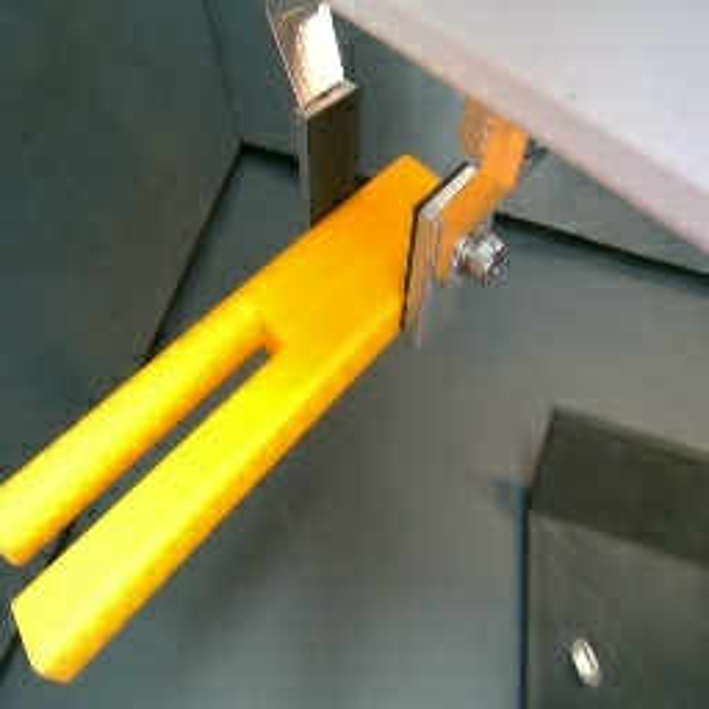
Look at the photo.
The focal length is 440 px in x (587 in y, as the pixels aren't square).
true distance point <67, 353> to point <641, 372> (millimetres): 310
point <20, 62> distance from lens (millimetres): 197
which farther point <67, 353> or point <641, 372>: point <641, 372>
farther from viewpoint point <577, 402> vs point <175, 402>: point <577, 402>
point <234, 231> vs point <303, 258> nearer: point <303, 258>
point <175, 402> distance from point <577, 402> (millimetres): 215
